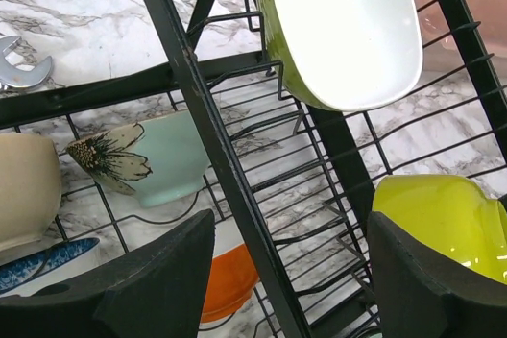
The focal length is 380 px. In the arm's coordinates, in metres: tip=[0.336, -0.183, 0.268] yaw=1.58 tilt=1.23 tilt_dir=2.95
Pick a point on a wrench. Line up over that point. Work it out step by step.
Wrench: pixel (11, 76)
Spot straight below the gripper: (168, 258)
Offset right in the image ≈ -0.149 m
Offset up in the image ≈ 0.146 m
Image right, in the arm's axes = (cos(yaw), sin(yaw)) = (cos(1.58), sin(1.58)) = (-0.009, 1.000)
Image up, in the arm's axes = (-sin(yaw), cos(yaw)) = (-1.000, -0.009)
Move = offset right × image right + offset up × image up = -0.149 × (-0.009, 1.000) + 0.146 × (-1.000, -0.009) = (-0.145, -0.150) m
Goal = tip + move = (0.336, -0.183) + (-0.145, -0.150) = (0.191, -0.333) m
Length of the move = √((-0.145)² + (-0.150)²) = 0.209 m
Lined up already (within 0.02 m)? 0.209 ≥ 0.02, so no
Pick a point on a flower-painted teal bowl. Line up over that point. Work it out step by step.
Flower-painted teal bowl: pixel (154, 159)
Spot straight below the gripper: (168, 258)
Offset right in the image ≈ -0.037 m
Offset up in the image ≈ 0.058 m
Image right, in the arm's axes = (cos(yaw), sin(yaw)) = (cos(1.58), sin(1.58)) = (-0.009, 1.000)
Image up, in the arm's axes = (-sin(yaw), cos(yaw)) = (-1.000, -0.009)
Move = offset right × image right + offset up × image up = -0.037 × (-0.009, 1.000) + 0.058 × (-1.000, -0.009) = (-0.058, -0.038) m
Goal = tip + move = (0.336, -0.183) + (-0.058, -0.038) = (0.278, -0.221) m
Length of the move = √((-0.058)² + (-0.038)²) = 0.069 m
Lined up already (within 0.02 m)? 0.069 ≥ 0.02, so no
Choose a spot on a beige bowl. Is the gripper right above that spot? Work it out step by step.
Beige bowl: pixel (28, 161)
Spot straight below the gripper: (168, 258)
Offset right in the image ≈ -0.111 m
Offset up in the image ≈ 0.050 m
Image right, in the arm's axes = (cos(yaw), sin(yaw)) = (cos(1.58), sin(1.58)) = (-0.009, 1.000)
Image up, in the arm's axes = (-sin(yaw), cos(yaw)) = (-1.000, -0.009)
Move = offset right × image right + offset up × image up = -0.111 × (-0.009, 1.000) + 0.050 × (-1.000, -0.009) = (-0.049, -0.111) m
Goal = tip + move = (0.336, -0.183) + (-0.049, -0.111) = (0.287, -0.294) m
Length of the move = √((-0.049)² + (-0.111)²) = 0.121 m
Lined up (within 0.02 m)? 0.121 ≥ 0.02, so no
